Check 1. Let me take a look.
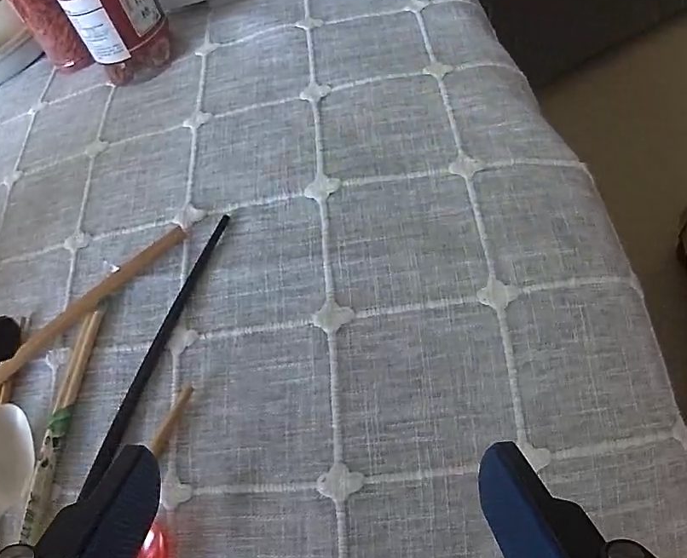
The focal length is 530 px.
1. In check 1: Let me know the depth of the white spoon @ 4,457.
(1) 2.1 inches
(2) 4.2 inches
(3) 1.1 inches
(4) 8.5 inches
4
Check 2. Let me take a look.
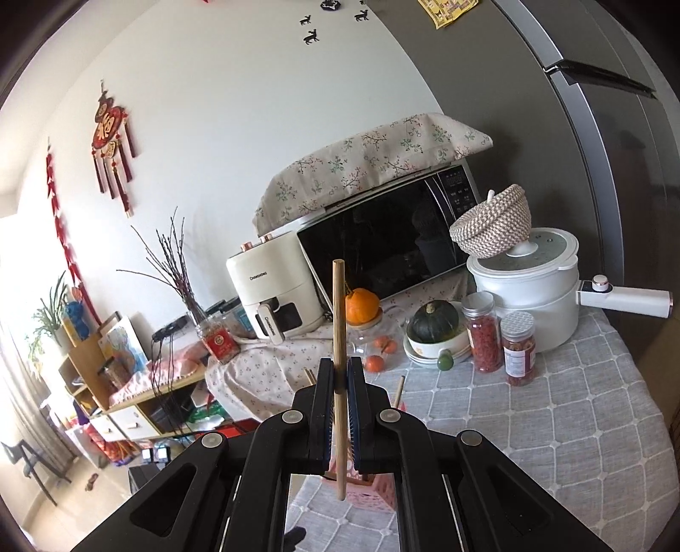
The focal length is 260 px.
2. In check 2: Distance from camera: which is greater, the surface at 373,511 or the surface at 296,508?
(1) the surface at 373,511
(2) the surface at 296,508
2
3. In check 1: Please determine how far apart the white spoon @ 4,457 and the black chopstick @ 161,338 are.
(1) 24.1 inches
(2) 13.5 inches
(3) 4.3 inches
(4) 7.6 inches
3
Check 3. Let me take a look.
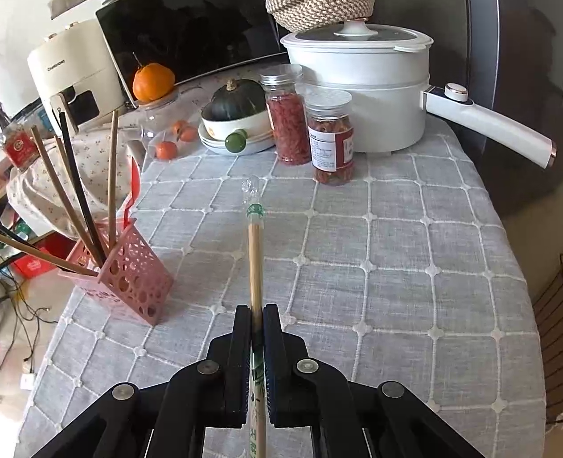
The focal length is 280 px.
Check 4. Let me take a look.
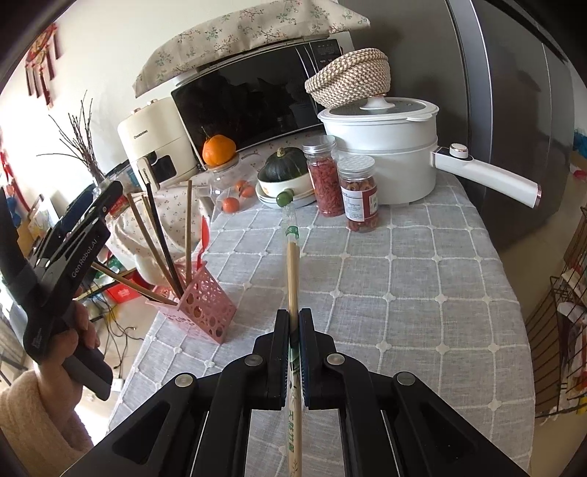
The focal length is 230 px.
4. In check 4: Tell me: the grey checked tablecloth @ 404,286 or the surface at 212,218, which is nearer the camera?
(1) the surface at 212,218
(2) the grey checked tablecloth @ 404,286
2
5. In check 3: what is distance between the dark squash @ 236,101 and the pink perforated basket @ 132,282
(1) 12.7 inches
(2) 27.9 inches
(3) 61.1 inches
1
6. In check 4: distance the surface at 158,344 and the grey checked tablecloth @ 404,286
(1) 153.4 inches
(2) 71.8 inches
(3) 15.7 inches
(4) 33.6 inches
3
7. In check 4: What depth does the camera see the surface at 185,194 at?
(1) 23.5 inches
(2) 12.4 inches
1
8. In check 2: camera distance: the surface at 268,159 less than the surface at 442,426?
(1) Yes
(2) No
2
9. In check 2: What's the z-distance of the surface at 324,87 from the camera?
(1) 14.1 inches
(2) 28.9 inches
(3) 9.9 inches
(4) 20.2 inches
2
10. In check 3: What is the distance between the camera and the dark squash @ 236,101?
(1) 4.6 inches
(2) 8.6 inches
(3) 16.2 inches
3
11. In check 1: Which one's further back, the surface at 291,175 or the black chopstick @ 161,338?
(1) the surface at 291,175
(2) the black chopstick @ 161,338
1
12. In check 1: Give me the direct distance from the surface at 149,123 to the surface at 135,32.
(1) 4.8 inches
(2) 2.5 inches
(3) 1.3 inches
2
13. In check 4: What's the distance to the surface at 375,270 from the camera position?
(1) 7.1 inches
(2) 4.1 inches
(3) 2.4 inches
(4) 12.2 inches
4
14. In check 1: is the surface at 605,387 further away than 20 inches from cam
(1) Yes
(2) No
2
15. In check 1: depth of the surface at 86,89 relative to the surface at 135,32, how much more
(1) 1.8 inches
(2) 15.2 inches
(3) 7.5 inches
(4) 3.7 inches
1
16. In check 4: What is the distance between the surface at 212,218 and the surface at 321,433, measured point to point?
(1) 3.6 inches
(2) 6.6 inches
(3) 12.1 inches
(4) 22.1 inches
4
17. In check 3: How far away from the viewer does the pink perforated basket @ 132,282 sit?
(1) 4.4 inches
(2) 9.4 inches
2
